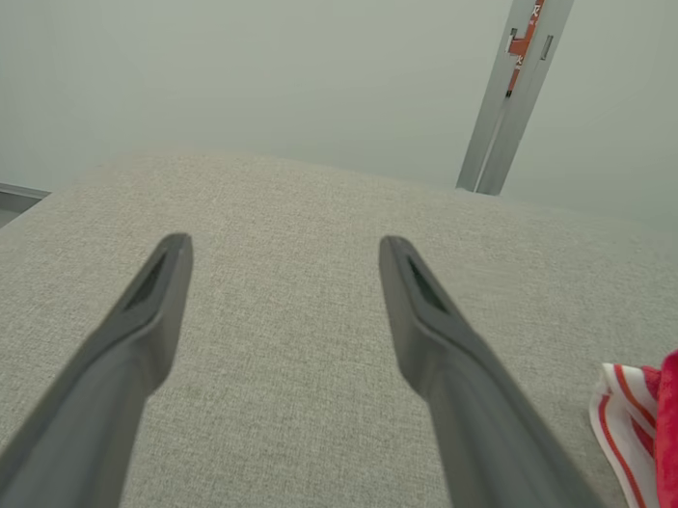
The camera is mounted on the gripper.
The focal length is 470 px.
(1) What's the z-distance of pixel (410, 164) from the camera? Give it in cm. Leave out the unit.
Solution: 83.8
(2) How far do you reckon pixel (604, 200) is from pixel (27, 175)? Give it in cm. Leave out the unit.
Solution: 109.7
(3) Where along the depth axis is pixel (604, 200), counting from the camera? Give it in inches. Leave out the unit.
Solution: 33.2
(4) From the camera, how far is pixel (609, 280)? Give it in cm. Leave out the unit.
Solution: 39.2
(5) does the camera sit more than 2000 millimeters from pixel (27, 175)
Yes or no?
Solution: no
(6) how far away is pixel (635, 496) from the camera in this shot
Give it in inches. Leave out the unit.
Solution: 9.6
